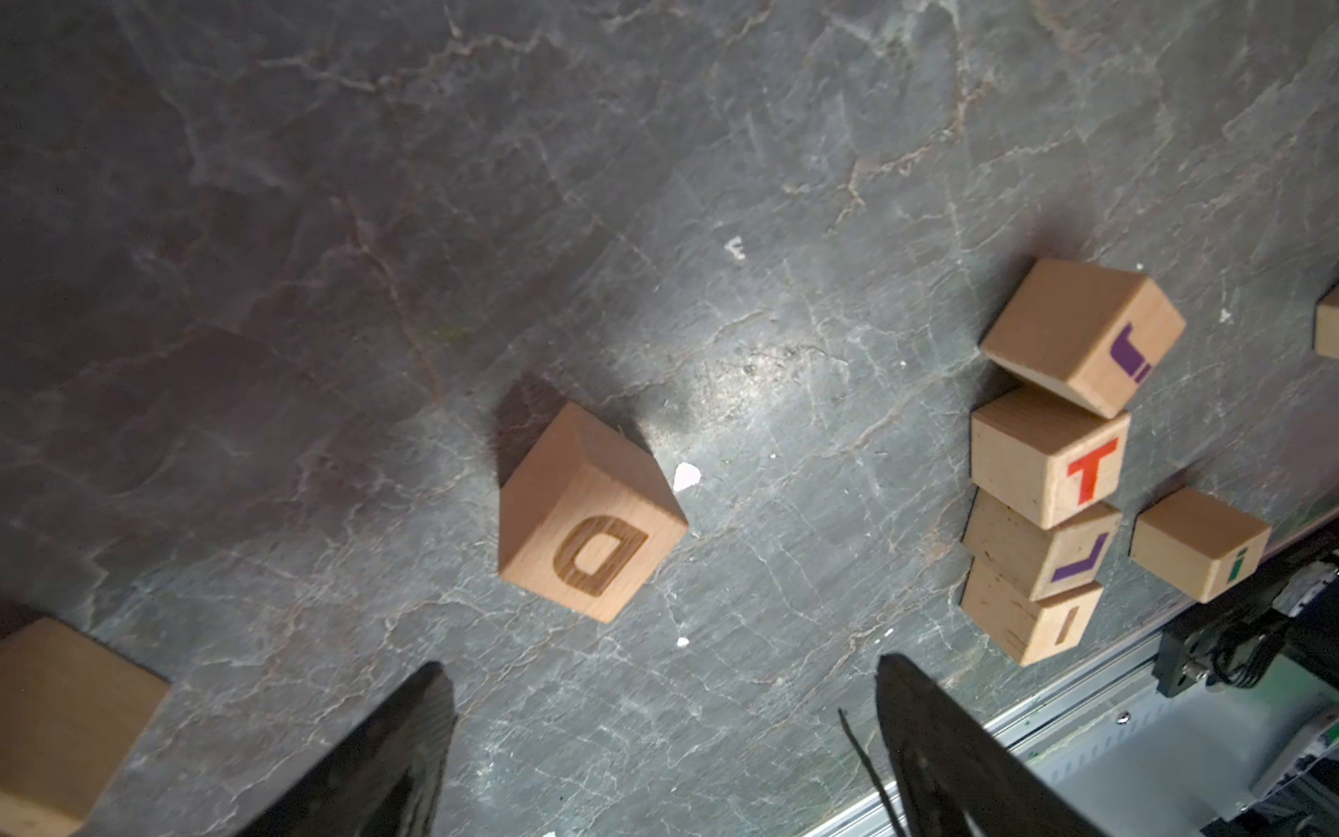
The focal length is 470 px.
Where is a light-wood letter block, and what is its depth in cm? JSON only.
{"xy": [593, 515], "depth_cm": 9.5}
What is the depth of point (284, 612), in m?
0.116
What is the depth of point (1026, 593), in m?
0.163
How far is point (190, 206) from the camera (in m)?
0.081
